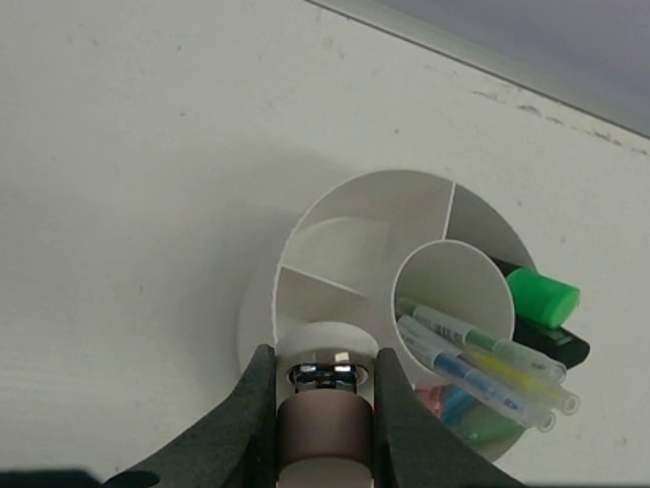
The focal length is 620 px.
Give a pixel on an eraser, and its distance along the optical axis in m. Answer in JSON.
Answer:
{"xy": [325, 441], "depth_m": 0.115}

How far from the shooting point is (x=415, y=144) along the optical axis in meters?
0.425

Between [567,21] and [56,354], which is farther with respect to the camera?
[567,21]

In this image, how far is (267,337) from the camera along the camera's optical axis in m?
0.261

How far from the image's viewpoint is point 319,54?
41.8cm

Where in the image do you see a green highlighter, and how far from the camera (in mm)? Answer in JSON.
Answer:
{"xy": [541, 296], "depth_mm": 290}

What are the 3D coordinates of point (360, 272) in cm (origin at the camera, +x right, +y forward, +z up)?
(1.7, 28.3, -1.3)

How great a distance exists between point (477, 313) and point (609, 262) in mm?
241

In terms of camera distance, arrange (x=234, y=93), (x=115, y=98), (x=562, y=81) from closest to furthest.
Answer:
(x=115, y=98) < (x=234, y=93) < (x=562, y=81)

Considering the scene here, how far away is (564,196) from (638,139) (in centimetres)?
11.0

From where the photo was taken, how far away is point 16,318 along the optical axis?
308 mm

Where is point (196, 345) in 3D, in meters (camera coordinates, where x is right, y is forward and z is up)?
(-0.069, 0.335, -0.055)

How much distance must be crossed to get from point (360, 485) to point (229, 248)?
0.249m

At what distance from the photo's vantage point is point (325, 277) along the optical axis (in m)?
0.274

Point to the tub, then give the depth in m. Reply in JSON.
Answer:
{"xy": [321, 244], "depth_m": 0.283}

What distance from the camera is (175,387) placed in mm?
324

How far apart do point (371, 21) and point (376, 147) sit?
104 mm

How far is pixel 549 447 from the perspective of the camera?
39.4cm

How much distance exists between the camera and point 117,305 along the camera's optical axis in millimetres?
327

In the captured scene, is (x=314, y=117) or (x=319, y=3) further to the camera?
(x=319, y=3)
